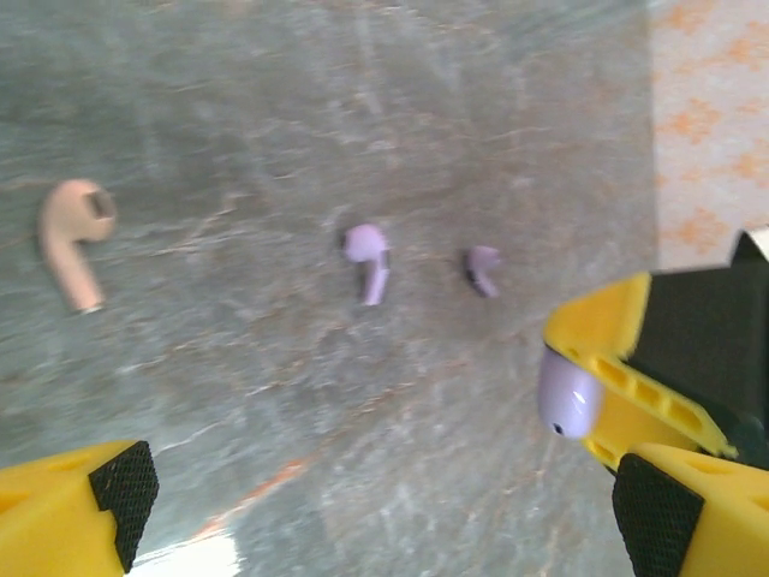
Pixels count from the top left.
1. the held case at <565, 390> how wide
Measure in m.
My estimate is 0.023m.
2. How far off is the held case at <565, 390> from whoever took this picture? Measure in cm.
Its depth is about 17.3cm.
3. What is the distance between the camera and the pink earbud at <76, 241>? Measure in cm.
Somewhere near 12.2cm.
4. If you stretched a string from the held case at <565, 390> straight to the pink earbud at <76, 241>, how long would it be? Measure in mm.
That's roughly 163mm.
